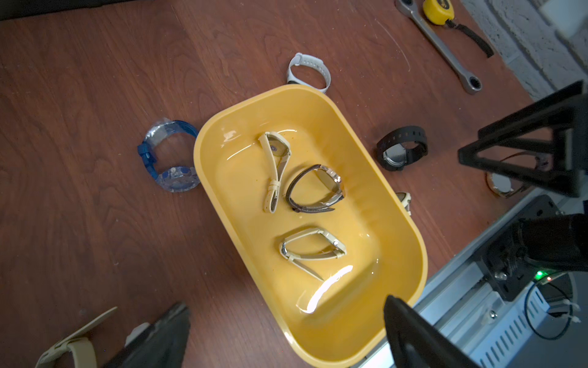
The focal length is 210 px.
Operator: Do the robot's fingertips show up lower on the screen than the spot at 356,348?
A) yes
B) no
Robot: B
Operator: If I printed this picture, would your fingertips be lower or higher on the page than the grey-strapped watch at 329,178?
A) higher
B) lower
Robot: B
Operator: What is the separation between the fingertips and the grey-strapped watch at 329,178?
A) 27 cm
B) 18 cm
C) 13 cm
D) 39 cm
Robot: B
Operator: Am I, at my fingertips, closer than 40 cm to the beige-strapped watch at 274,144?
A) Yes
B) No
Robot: A
